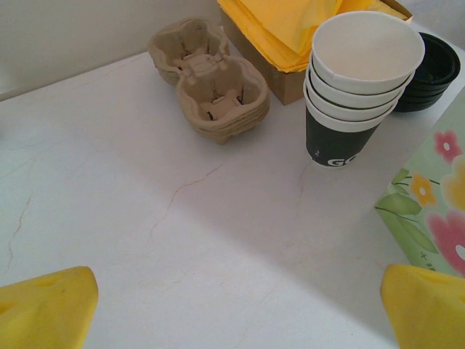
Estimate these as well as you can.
sideways offset the shallow cardboard box seen at [280, 76] vs gripper
a) left: 58 mm
b) right: 58 mm

b

sideways offset the nested paper coffee cups seen at [361, 81] vs gripper
a) right: 95 mm
b) left: 95 mm

a

find the forward offset of the shallow cardboard box seen at [280, 76] from the fingertips along the gripper's axis
a) 327 mm
b) 158 mm
c) 76 mm

a

How far past the fingertips, in the pointing direction, is the nested paper coffee cups seen at [361, 81]?
a) 306 mm
b) 157 mm

b

